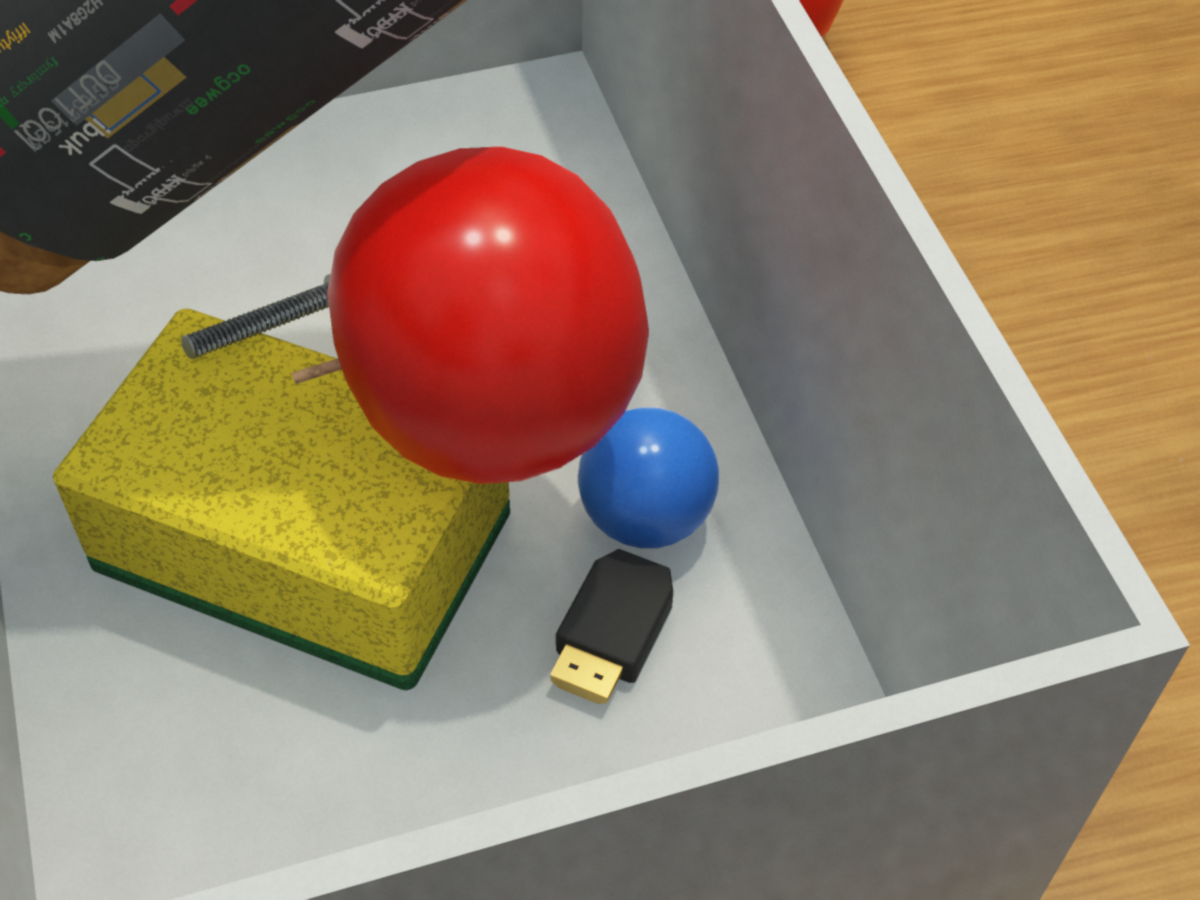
depth from camera for the surface at (539, 850)
Give it in cm. Tell me briefly. Answer: Maybe 23.5cm.
How far is the sponge at pixel (275, 505) from me, looking through this camera (cm)? Tell me briefly. Answer: Maybe 35.8cm.
For this image, determine the depth of the bolt at pixel (256, 321). Give it in cm. Tell me briefly. Answer: Estimated at 38.4cm.
If I'm looking through this camera, how far away is the plug at pixel (612, 625) (cm)? Tell me briefly. Answer: 37.6cm from the camera.
Measure the ball at pixel (649, 479) to the bolt at pixel (256, 321), straight line. Give it in cm. Tell me briefly. Answer: Approximately 9.9cm.
Pick the nearer of the surface at (1048, 677) and the ball at pixel (649, 479). Tell me briefly. Answer: The surface at (1048, 677) is the nearer one.
What's the distance between the sponge at pixel (275, 505) and the plug at pixel (612, 625) (cm)? Tell me briefly. Answer: I get 8.0cm.
closer one? the surface at (732, 266) / the surface at (832, 35)
Tell me briefly. Answer: The surface at (732, 266) is the nearer one.
